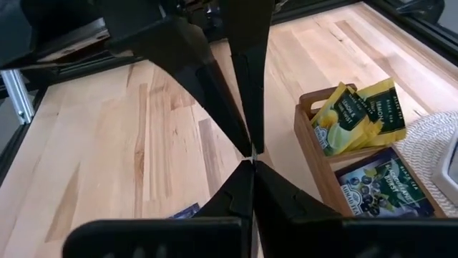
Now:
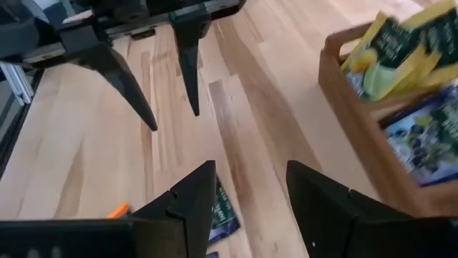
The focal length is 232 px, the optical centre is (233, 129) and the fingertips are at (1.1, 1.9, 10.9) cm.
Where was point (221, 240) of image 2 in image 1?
out of view
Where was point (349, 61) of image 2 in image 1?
[318, 116]
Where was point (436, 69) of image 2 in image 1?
[380, 134]
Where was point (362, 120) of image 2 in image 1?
[324, 169]
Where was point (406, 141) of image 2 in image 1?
[357, 188]
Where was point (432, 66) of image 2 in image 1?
[378, 131]
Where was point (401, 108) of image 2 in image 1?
[354, 162]
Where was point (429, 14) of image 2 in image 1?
[377, 89]
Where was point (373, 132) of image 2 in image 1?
[331, 179]
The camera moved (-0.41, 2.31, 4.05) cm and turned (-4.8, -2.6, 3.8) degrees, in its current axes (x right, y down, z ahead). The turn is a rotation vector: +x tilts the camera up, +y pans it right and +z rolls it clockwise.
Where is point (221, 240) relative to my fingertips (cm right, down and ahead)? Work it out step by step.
In image 1: out of view, so can't triangulate
Estimated depth ≈ 20.9 cm
Right of the camera = (x - centre x) × depth / focal length = (221 - 233) × 20.9 / 232 = -1.1 cm
Down from the camera = (y - centre y) × depth / focal length = (240 - 129) × 20.9 / 232 = 10.0 cm
Offset = (right, down, depth) - fingertips = (-1.1, 10.0, 20.9) - (1.1, 1.9, 10.9) = (-2.2, 8.1, 10.0) cm
Is that point where the fingertips would close? no
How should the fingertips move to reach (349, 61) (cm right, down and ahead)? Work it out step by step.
In image 1: (318, 116)
Lens distortion: small
With the camera's turn undone = (318, 116) rotated by (4.8, 2.6, -3.8) degrees = (329, 90)
Parallax in y = 90 - 61 = 29 px
Pixels from centre = 90 - 129 = -39 px
Depth = (focal length × move down - pixels from centre × move ahead) / parallax = (232 × 2.31 - (-39) × 4.05) / 29 = (535.92 - (-157.95)) / 29 = 693.87 / 29 = 23.9 cm
Right of the camera = (x - centre x) × depth / focal length = (349 - 233) × 23.9 / 232 = 11.9 cm
Down from the camera = (y - centre y) × depth / focal length = (61 - 129) × 23.9 / 232 = -7.0 cm
Offset = (right, down, depth) - fingertips = (11.9, -7.0, 23.9) - (1.1, 1.9, 10.9) = (10.8, -8.9, 13.0) cm
Is that point where the fingertips would close? no
